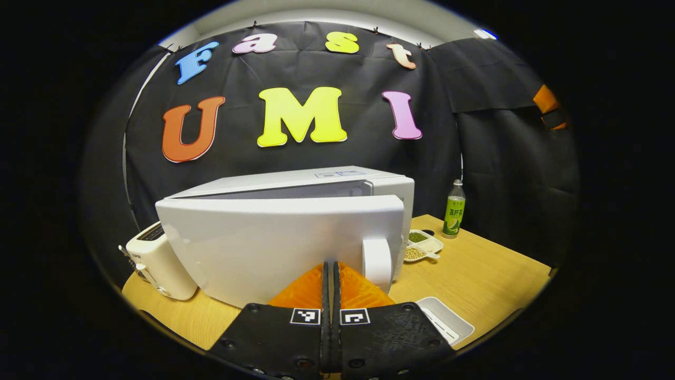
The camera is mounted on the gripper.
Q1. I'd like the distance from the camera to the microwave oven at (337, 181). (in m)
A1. Its depth is about 0.242 m.

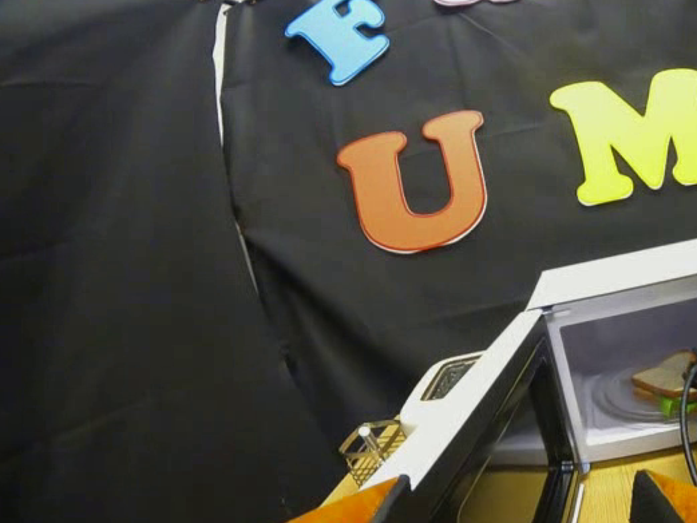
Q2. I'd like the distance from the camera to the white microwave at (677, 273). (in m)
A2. Its depth is about 0.346 m.

